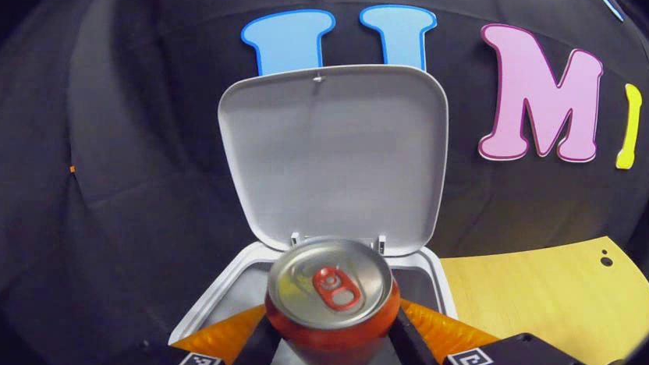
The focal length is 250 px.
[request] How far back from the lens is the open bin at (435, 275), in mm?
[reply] approx. 207 mm
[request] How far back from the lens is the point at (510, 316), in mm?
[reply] approx. 344 mm
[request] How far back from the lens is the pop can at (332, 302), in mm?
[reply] approx. 87 mm
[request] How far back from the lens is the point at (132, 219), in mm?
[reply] approx. 453 mm
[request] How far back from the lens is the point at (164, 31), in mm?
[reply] approx. 348 mm
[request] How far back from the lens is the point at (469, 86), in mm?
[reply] approx. 353 mm
